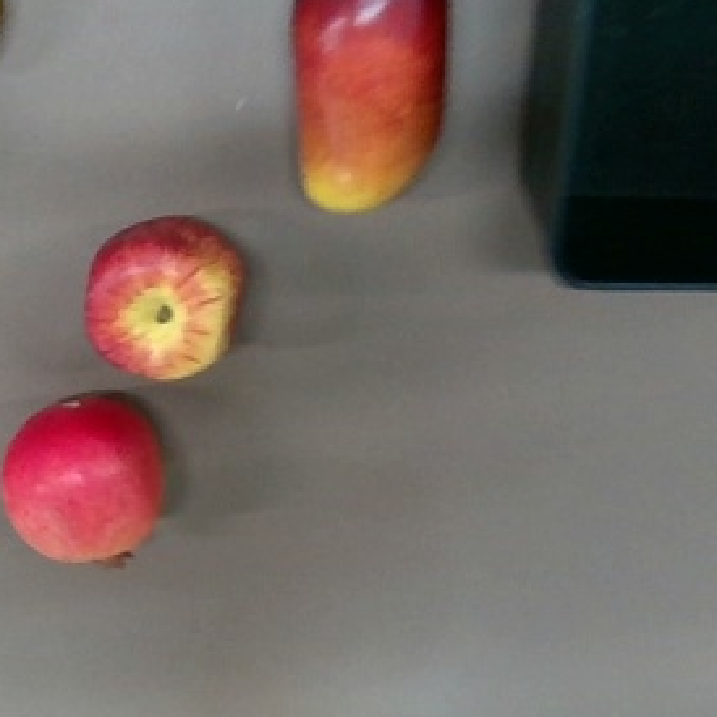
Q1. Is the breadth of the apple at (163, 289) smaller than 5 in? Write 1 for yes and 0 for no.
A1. 1

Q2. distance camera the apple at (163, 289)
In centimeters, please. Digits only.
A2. 42.5

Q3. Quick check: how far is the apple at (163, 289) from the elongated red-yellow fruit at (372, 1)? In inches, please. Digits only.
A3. 5.5

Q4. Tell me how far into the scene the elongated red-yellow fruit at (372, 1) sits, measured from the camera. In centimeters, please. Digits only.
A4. 37.1

